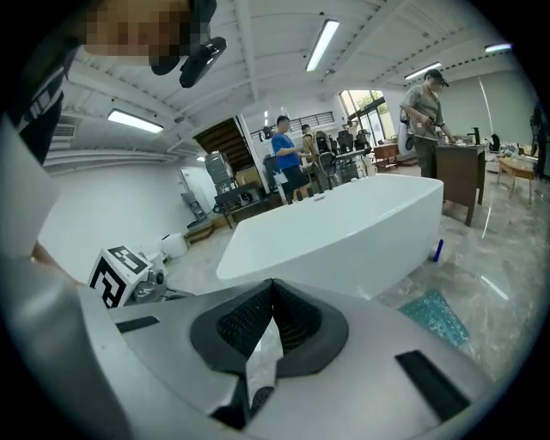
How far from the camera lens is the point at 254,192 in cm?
321.2

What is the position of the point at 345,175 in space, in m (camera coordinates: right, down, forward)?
(1.841, -1.107, 3.220)

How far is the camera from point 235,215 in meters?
3.195

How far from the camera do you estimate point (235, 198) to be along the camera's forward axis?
3047mm

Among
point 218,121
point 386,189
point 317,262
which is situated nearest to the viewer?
point 317,262

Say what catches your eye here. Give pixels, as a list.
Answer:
- mat [433,316]

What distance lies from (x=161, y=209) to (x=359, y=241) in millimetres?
4053

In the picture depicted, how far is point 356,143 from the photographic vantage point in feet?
11.154

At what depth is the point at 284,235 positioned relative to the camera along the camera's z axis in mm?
1027

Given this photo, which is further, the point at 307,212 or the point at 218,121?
the point at 218,121

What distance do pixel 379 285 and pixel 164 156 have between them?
4.730 meters

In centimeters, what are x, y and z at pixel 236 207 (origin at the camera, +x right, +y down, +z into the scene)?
(-102.4, -22.3, 318.7)

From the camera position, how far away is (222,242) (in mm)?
2397

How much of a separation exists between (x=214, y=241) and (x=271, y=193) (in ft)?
5.937

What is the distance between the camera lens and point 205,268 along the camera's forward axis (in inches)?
66.67

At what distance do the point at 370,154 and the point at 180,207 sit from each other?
6430mm

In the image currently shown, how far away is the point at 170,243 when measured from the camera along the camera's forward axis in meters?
2.328

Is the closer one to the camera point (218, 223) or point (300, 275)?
point (300, 275)
